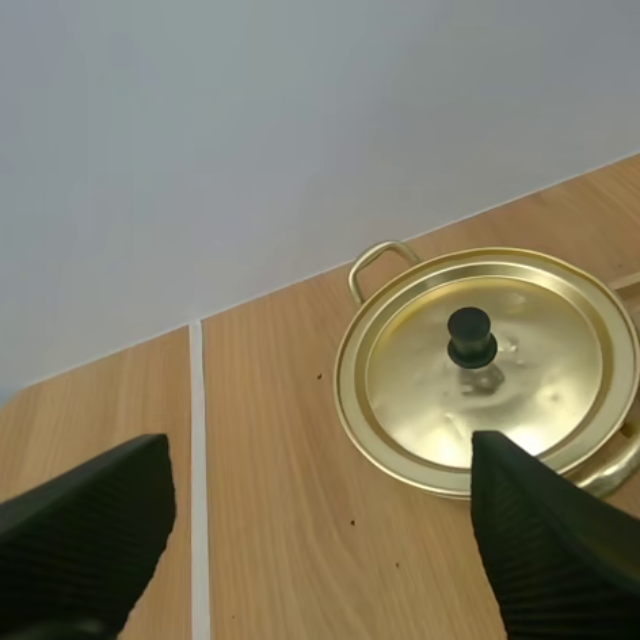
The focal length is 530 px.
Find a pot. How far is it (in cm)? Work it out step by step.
Location: (510, 342)
Edge pixels: (336, 364), (638, 382)
Apparent span = sqrt((638 - 336)^2 + (382 - 364)^2) = 303 px
Actual span ≈ 16.6 cm
Depth = focal length * actual span / apparent span = 530 * 16.6 / 303 = 29.0 cm
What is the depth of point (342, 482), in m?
0.352
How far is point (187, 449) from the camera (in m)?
0.403
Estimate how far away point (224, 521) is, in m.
0.357
